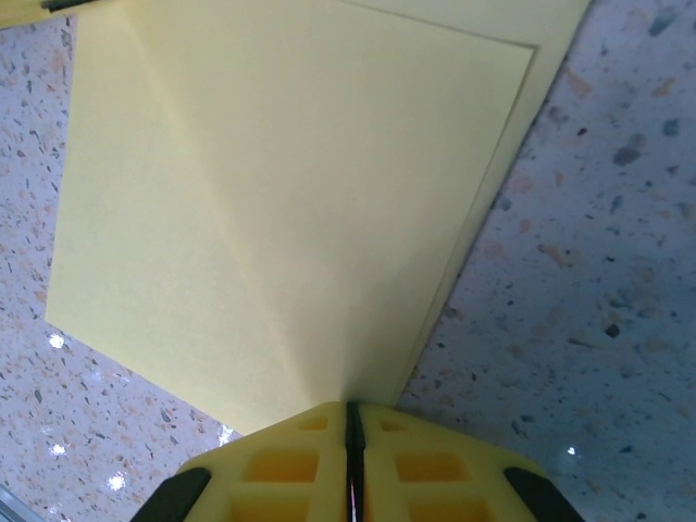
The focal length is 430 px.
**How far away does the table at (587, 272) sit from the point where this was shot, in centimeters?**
That's 6.7 cm.

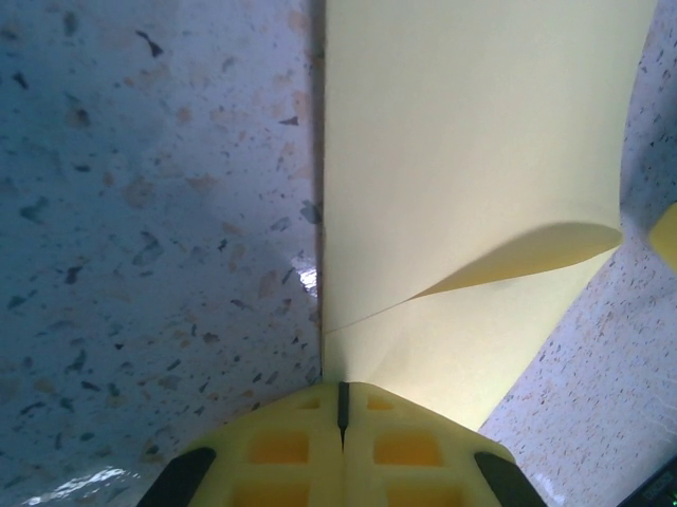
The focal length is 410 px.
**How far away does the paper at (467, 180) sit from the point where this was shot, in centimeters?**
That's 9.0 cm.

